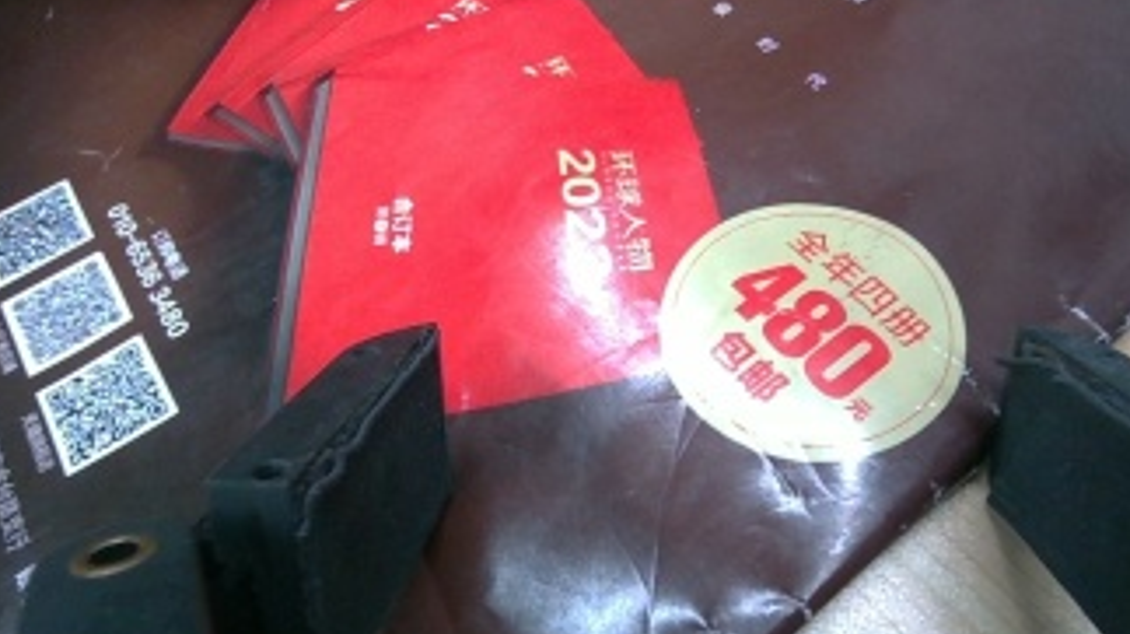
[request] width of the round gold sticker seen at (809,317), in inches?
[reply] ~1.6 in
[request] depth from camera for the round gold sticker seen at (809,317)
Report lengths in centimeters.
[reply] ~10.1 cm
